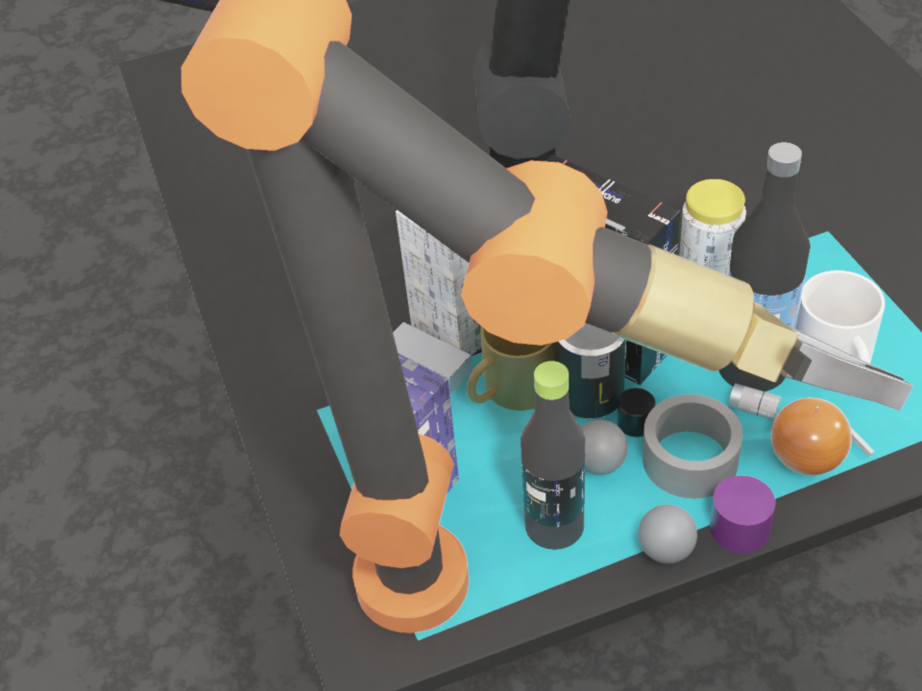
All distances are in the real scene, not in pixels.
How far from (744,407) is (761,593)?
26.47 inches

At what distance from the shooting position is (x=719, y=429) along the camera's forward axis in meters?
1.334

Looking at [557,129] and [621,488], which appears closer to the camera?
[621,488]

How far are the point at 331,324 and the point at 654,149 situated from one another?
0.850 meters

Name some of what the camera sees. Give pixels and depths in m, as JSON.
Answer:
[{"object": "cylinder", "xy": [741, 513], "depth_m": 1.232}]

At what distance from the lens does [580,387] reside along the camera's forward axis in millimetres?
1343

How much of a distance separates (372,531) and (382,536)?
0.010m

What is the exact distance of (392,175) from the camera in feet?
2.657

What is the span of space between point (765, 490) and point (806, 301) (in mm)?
247

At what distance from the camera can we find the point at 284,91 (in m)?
0.772

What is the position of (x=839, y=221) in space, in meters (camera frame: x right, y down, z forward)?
(0.462, -0.152, 1.566)

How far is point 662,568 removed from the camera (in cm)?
125.3

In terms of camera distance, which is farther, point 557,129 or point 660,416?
point 557,129

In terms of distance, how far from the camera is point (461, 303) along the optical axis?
1387 millimetres

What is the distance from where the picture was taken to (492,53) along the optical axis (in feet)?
4.634

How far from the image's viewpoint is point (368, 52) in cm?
187.2

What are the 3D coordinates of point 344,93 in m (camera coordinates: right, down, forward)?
(-0.072, -0.155, 0.792)
